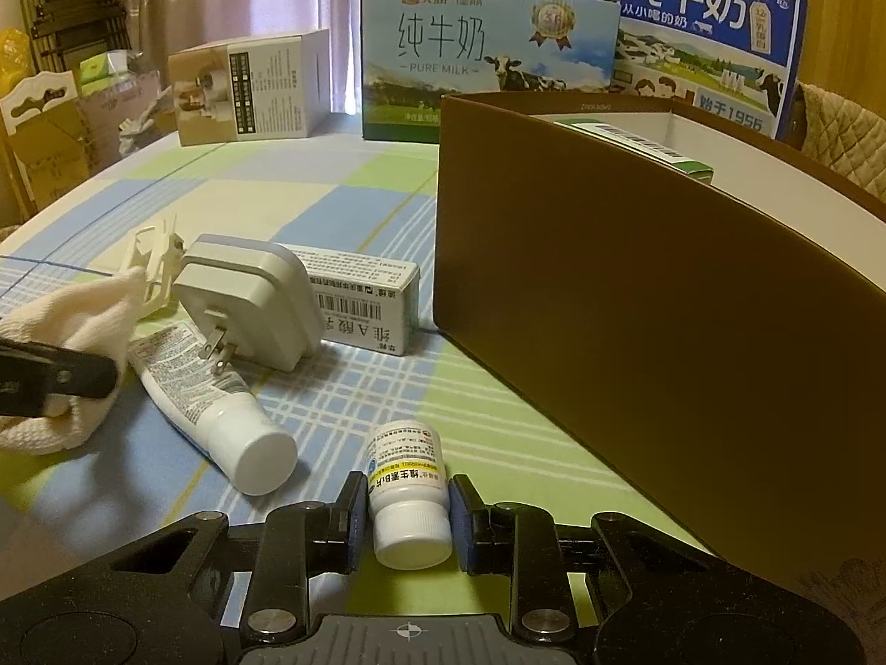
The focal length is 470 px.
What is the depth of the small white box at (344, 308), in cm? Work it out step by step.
True span ≈ 4.5 cm
Edge pixels: (339, 342), (355, 253)
Apparent span = √((355 - 339)² + (342 - 253)²) = 90 px
Distance = focal length × true span / apparent span = 470 × 4.5 / 90 = 23.5 cm
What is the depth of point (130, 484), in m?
0.17
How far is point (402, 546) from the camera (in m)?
0.12
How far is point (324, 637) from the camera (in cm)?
5.4
